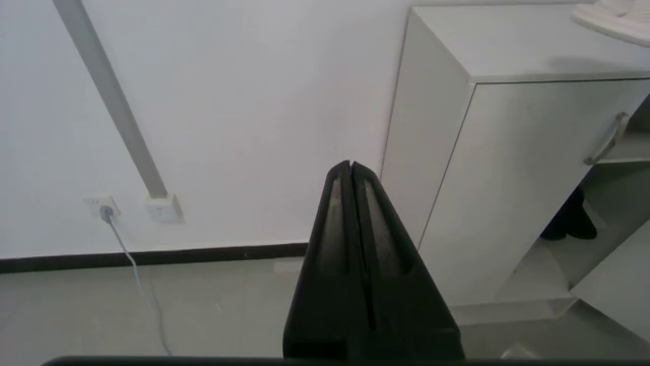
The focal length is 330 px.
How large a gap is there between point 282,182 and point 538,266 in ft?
2.682

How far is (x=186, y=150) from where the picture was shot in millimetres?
825

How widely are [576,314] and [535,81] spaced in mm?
1031

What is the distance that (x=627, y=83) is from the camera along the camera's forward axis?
0.439 metres

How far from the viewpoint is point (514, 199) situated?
586 mm

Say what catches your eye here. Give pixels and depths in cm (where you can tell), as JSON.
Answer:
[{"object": "cabinet door", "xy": [528, 183], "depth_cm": 55.8}, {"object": "pale slipper", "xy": [620, 17]}]

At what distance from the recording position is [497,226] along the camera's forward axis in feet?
2.108

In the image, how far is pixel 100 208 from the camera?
939 millimetres

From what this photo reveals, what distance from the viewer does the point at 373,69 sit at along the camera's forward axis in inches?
28.26

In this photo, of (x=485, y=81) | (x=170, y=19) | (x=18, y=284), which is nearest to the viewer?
(x=485, y=81)

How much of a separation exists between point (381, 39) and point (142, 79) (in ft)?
1.643

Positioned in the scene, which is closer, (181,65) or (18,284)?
(181,65)

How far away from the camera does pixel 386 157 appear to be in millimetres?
861

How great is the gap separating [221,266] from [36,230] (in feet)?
1.800

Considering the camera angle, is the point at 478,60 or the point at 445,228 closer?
the point at 478,60

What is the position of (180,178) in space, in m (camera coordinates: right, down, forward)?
(-0.382, -0.026, 0.885)

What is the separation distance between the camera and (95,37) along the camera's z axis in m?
0.629

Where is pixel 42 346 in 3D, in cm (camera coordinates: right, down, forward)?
(-82.4, 46.1, 97.1)
